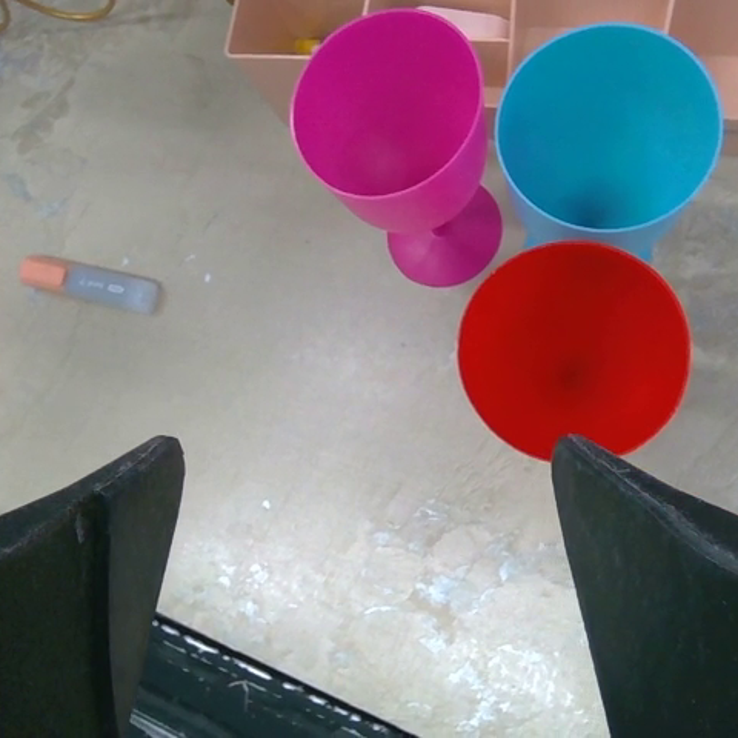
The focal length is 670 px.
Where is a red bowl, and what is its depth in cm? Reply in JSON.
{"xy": [575, 334], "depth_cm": 29.2}
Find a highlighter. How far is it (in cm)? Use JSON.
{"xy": [56, 275], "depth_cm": 49.3}
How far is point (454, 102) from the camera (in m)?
0.311
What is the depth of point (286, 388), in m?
0.451
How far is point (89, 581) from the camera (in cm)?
10.0
